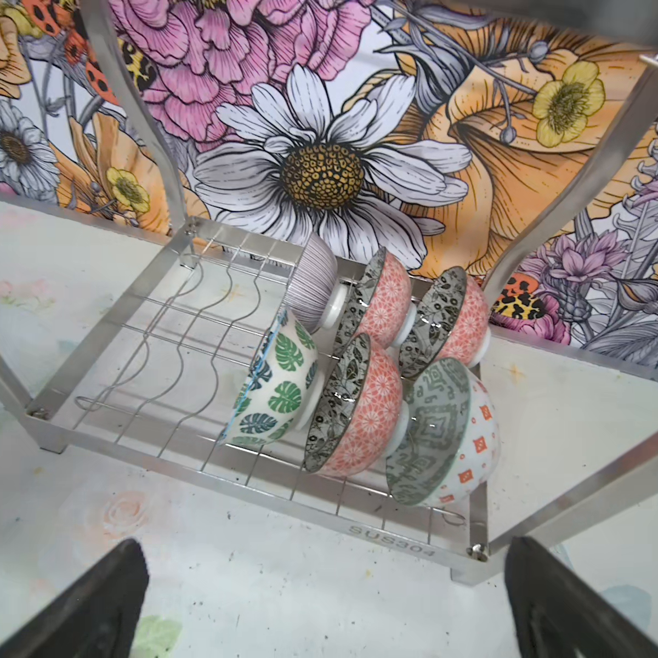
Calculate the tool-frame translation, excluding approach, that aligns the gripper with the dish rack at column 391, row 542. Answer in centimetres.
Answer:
5.2 to the right, then 15.7 down
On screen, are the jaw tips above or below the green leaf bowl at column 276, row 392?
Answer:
below
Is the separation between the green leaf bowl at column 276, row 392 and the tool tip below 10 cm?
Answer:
no
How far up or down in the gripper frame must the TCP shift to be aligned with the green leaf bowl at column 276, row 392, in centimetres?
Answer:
5.8 down
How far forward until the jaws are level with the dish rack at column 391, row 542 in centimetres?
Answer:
12.3
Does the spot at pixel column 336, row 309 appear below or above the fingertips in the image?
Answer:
above
